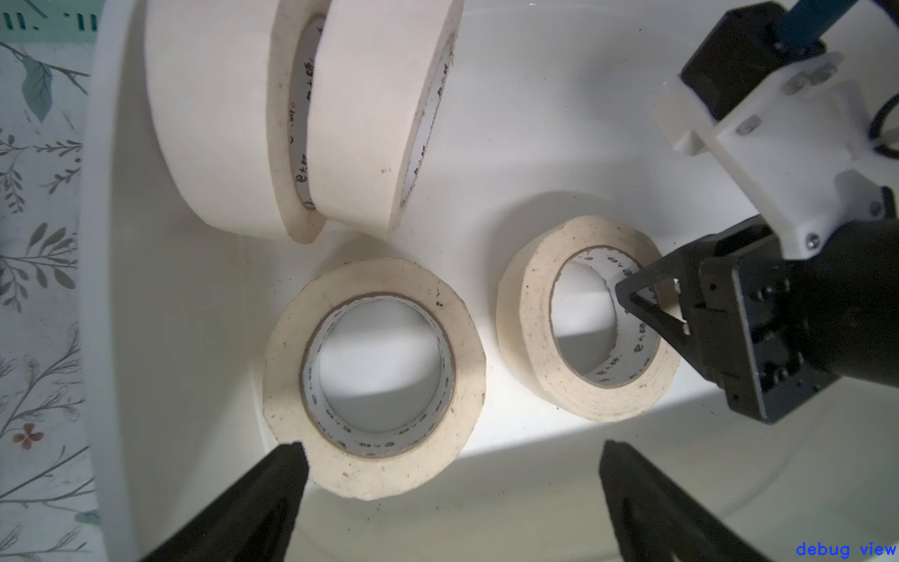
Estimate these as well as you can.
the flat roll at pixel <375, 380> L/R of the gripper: Left
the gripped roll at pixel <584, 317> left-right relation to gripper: Right
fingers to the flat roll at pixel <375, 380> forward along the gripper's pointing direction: 9.1 centimeters
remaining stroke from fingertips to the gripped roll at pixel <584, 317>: 13.3 centimeters
